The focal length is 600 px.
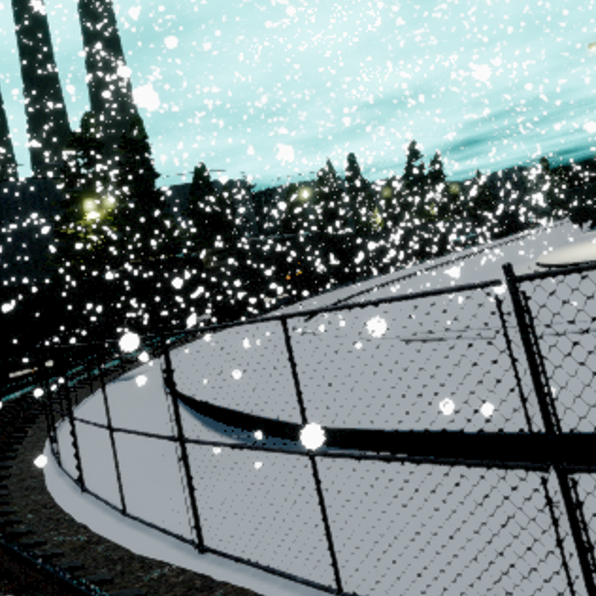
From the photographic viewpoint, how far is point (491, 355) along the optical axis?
10942 millimetres

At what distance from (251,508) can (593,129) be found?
5.35m

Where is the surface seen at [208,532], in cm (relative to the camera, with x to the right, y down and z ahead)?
(-88, 232, 691)

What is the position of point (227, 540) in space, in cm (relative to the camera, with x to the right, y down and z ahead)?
(-66, 228, 659)

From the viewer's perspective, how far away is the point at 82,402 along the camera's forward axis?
19.7 meters

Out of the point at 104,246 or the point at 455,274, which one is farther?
the point at 104,246

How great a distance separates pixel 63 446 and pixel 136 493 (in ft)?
17.7

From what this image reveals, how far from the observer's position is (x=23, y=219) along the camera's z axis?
45282 millimetres

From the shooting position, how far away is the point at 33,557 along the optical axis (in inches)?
252

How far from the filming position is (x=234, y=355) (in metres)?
20.8

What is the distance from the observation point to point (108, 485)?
9.72 metres

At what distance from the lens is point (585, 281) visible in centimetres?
1974

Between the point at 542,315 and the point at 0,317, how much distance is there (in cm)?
2187

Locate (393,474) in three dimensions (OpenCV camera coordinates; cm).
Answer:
(108, 187, 711)

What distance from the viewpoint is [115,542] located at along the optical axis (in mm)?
7363

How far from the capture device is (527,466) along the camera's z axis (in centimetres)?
353

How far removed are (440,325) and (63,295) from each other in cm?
1858

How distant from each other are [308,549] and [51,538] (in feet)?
11.6

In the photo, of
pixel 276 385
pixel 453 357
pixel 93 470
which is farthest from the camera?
pixel 276 385

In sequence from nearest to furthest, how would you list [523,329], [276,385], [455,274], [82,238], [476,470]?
[523,329]
[476,470]
[455,274]
[276,385]
[82,238]

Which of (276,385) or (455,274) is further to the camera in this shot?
(276,385)

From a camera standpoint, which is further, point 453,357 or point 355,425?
point 453,357

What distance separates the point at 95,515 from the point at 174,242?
41.5m
